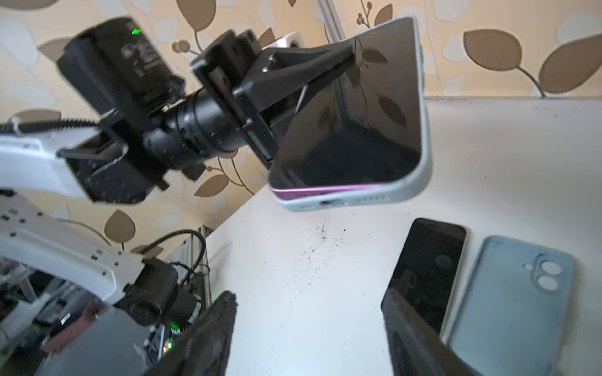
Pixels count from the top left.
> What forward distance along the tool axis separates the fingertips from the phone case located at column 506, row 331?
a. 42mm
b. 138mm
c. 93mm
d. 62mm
d.
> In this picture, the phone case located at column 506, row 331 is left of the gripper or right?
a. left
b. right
b.
